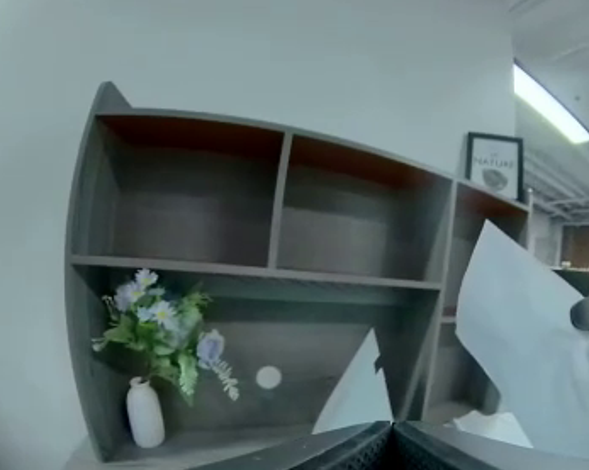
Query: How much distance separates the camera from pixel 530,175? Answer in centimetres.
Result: 287.3 centimetres
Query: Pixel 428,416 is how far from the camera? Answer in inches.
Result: 18.0 inches
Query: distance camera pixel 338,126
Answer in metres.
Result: 0.547 metres
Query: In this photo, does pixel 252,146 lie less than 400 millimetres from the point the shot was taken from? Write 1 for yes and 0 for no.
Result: 0
